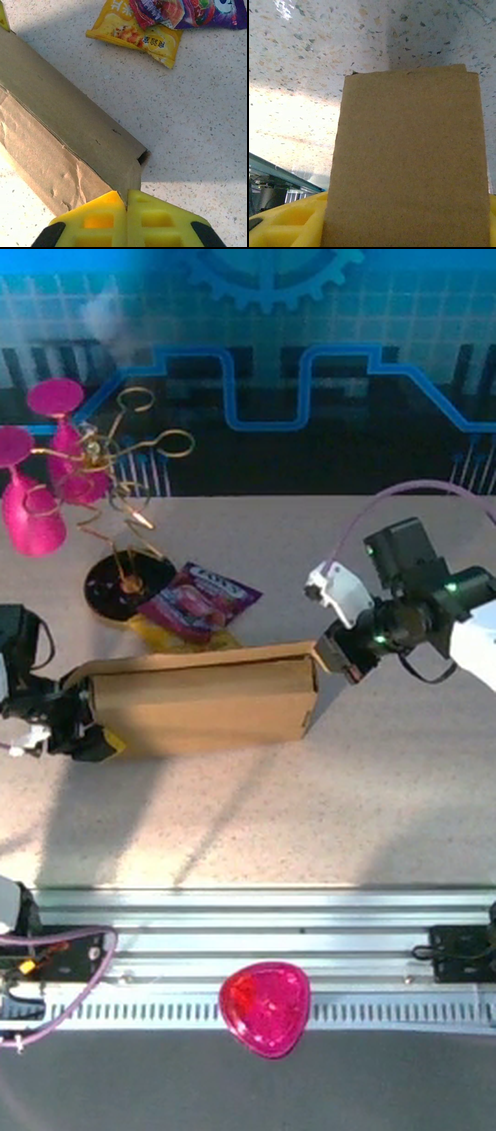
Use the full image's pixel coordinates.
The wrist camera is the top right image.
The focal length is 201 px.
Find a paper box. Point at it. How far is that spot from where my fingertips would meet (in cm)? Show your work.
Where the fingertips would meet: pixel (400, 196), depth ≈ 9.3 cm
Paper box: pixel (407, 154), depth ≈ 6.8 cm
Ahead = object depth - fingertip depth = 6.8 - 9.3 = -2.5 cm
Right of the fingertips ≈ 0.2 cm
Down from the fingertips ≈ -2.4 cm
Total distance = √(ahead² + right² + down²) = √((-2.5)² + 0.2² + (-2.4)²) = 3.5 cm
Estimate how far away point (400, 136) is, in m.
0.07
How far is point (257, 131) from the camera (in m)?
0.21
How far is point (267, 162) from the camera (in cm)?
34.1
